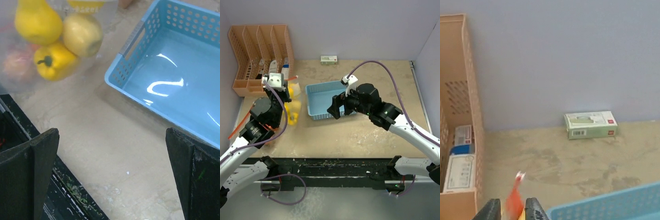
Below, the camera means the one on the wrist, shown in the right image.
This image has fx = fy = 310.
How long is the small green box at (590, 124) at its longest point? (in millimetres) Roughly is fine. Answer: around 115 millimetres
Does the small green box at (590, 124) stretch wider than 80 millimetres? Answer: nope
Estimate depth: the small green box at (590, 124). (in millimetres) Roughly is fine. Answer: around 689 millimetres
